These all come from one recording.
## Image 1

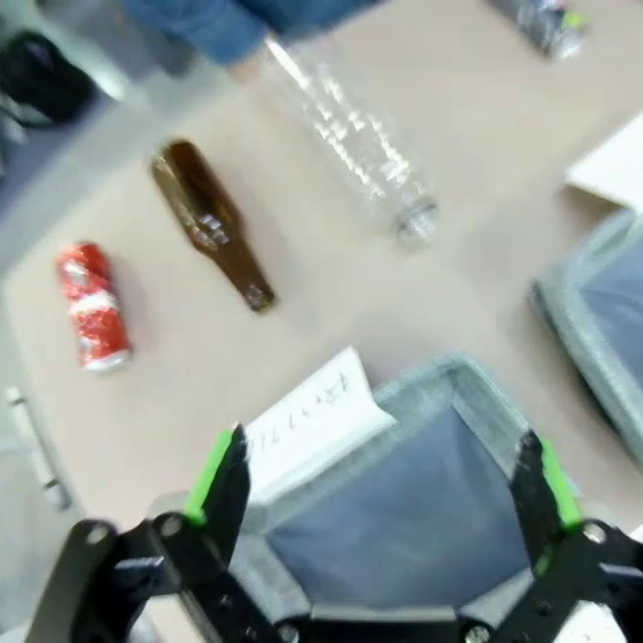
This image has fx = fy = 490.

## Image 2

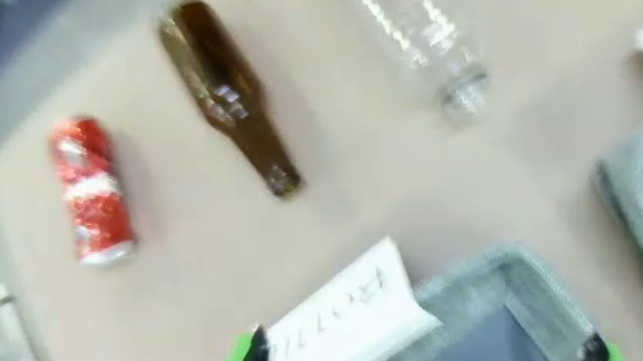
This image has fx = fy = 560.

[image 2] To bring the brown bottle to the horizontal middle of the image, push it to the right.
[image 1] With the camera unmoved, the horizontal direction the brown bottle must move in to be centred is right.
